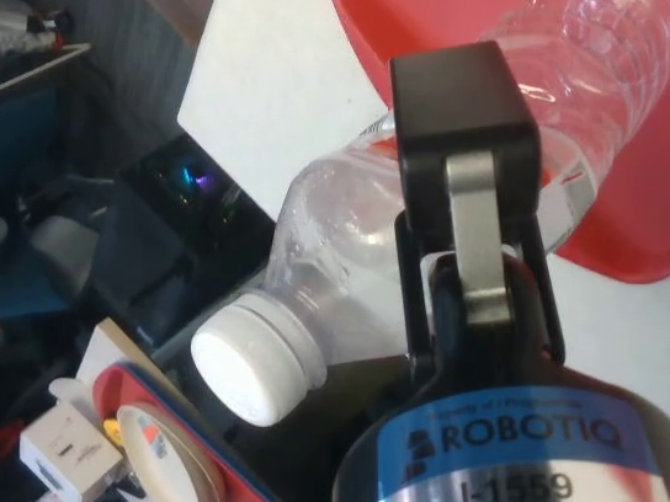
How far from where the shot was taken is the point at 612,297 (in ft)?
1.48

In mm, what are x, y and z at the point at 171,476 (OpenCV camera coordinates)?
(-266, 369, 1228)

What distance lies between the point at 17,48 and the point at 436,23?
201.7 centimetres

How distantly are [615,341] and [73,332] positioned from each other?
2360mm

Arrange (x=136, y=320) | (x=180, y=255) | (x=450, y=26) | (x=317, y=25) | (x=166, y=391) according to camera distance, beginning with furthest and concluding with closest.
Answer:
(x=136, y=320)
(x=180, y=255)
(x=166, y=391)
(x=317, y=25)
(x=450, y=26)

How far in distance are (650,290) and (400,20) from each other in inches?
8.36

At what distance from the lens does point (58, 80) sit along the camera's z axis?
87.37 inches

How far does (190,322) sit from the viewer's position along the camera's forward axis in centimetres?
164.5

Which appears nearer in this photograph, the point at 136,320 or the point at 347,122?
the point at 347,122

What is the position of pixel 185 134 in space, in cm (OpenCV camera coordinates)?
(-29.7, -23.1, 151.7)

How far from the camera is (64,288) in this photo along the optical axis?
2.02 metres

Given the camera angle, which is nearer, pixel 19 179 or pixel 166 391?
pixel 166 391

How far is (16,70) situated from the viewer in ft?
7.32

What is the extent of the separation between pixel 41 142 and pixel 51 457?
1103 millimetres

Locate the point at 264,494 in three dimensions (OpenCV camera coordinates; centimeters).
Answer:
(-10.3, 35.5, 109.0)

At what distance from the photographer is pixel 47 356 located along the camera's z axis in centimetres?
254.6

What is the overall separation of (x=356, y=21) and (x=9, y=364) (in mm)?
2432

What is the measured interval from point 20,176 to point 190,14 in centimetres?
172.2

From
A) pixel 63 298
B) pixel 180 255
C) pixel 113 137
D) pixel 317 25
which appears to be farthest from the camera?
pixel 113 137

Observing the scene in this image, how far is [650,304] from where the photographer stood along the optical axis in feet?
1.43

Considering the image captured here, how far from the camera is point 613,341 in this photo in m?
0.47

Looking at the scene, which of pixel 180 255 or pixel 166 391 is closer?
pixel 166 391

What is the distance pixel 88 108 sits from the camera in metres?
2.38
